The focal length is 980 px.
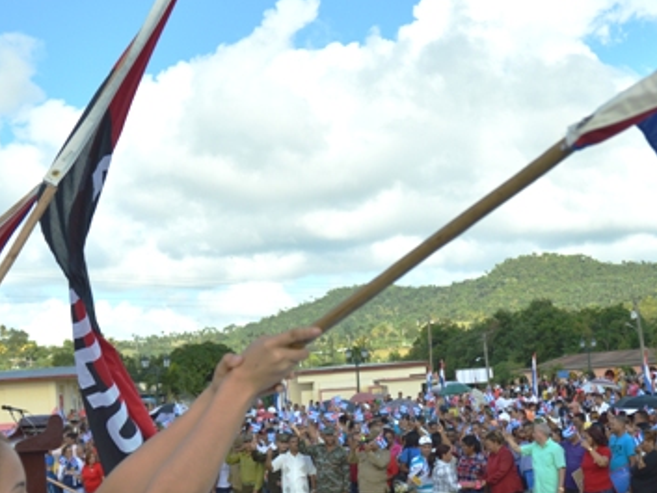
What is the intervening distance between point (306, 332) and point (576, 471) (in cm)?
1117

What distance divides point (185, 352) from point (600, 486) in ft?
173

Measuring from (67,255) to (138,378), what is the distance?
53560 mm

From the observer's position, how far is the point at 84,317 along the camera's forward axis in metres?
3.25

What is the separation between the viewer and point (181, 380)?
2240 inches

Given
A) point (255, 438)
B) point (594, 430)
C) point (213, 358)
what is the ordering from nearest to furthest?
point (594, 430), point (255, 438), point (213, 358)

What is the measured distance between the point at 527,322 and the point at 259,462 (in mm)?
64107

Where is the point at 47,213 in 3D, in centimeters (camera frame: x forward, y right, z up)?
(323, -91, 10)

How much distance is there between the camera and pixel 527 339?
2945 inches

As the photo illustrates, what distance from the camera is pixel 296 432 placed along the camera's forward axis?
51.2ft

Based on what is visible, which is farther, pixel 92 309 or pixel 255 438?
pixel 255 438

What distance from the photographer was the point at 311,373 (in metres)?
72.2

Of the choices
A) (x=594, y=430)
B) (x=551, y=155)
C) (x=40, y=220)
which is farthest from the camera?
(x=594, y=430)

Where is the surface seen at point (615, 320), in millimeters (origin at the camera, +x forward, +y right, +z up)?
(73193, 21568, -5620)

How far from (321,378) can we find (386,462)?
59.5 metres

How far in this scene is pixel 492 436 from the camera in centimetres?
1253

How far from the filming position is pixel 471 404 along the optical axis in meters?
25.7

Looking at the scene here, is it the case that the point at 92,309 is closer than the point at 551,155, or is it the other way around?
the point at 551,155

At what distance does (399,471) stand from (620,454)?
335cm

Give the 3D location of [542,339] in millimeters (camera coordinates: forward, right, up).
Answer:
(73591, 16189, -7057)

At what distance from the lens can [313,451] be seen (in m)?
14.0

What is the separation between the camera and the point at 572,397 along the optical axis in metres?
25.5

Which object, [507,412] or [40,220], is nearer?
[40,220]
